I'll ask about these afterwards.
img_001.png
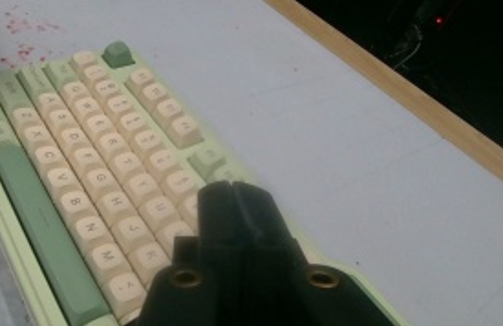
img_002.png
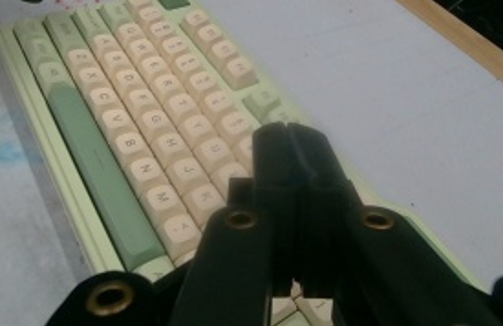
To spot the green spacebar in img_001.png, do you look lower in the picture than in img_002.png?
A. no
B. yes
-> B.
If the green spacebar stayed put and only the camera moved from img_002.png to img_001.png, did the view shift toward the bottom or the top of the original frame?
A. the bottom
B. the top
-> B.
